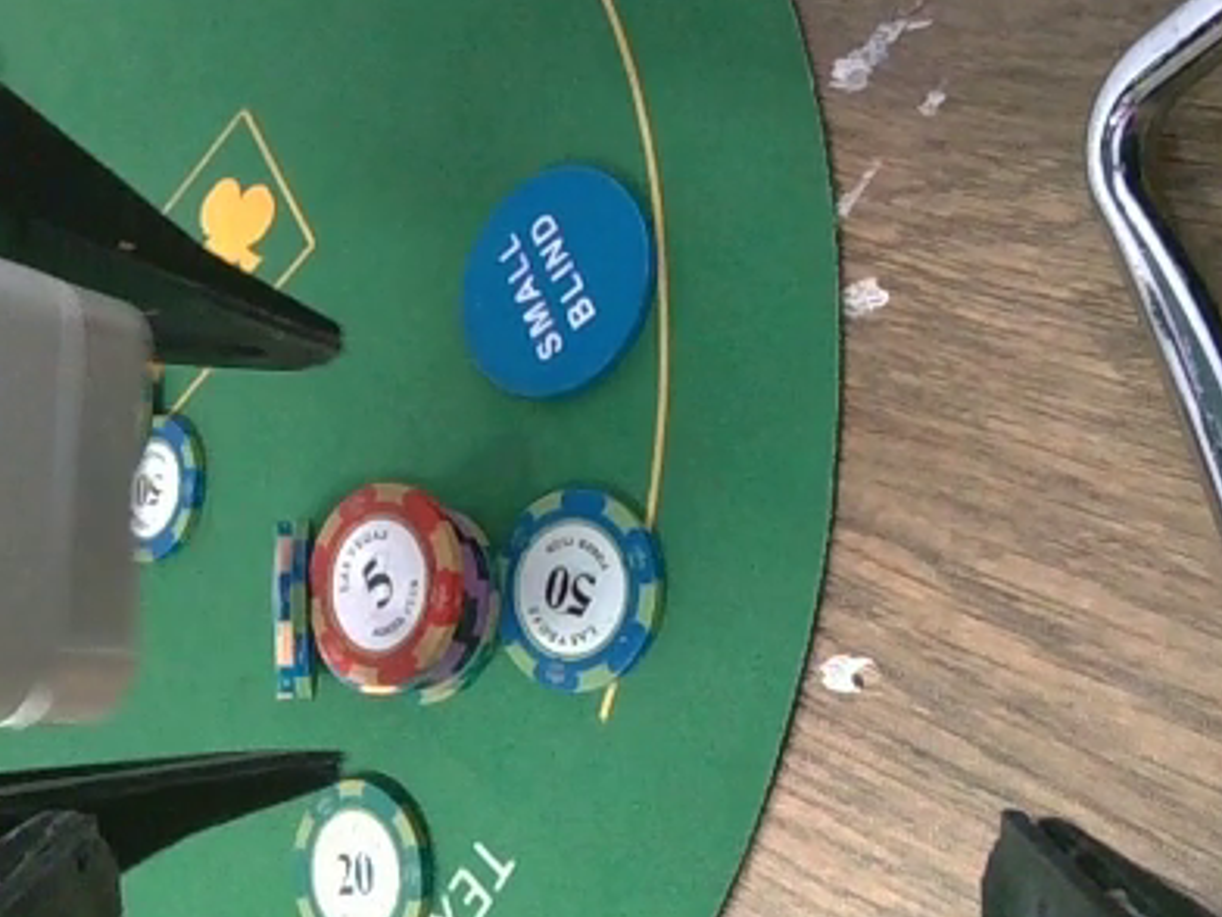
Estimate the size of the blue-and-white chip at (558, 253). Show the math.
Real size ≈ 4.9 cm
Edge pixels: (558, 166), (558, 394)
Size in the image = 394 - 166 = 228 px
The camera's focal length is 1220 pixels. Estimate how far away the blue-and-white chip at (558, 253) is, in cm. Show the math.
Depth = focal length × real size / size in the image = 1220 × 4.9 / 228 = 26.2 cm
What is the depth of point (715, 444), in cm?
23.0
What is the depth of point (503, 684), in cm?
25.3
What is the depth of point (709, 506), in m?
0.229
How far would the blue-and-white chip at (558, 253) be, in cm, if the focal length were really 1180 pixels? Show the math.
Depth = focal length × real size / size in the image = 1180 × 4.9 / 228 = 25.4 cm
